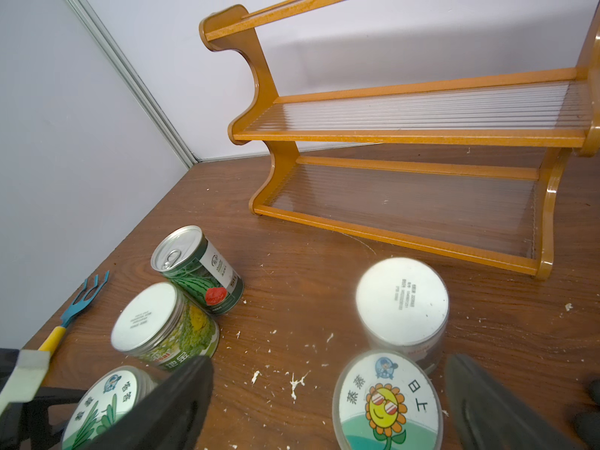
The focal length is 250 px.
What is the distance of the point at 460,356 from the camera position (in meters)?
0.083

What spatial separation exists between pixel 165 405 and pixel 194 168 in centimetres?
85.5

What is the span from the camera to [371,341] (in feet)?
0.764

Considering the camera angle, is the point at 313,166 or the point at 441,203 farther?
the point at 313,166

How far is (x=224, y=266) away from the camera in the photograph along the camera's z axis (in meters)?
0.395

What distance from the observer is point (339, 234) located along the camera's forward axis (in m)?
0.446

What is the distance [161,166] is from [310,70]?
534 mm

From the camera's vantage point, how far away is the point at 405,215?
1.372 ft

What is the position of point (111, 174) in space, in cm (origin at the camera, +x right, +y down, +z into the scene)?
(-48.8, -12.4, 69.2)

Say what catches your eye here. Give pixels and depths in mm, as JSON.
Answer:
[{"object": "shelf", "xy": [414, 133], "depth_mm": 300}, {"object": "sunflower jar", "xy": [387, 401], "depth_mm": 194}]

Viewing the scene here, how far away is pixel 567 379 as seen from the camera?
224 mm

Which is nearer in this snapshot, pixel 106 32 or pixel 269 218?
pixel 269 218

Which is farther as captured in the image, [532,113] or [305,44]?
[305,44]

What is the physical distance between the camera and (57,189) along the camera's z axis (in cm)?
60.1

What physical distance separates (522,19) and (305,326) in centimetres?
56.4

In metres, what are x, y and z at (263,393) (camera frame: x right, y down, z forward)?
(-0.045, 0.195, 0.314)

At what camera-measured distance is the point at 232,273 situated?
0.414 m

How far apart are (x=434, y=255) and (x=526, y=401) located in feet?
0.587
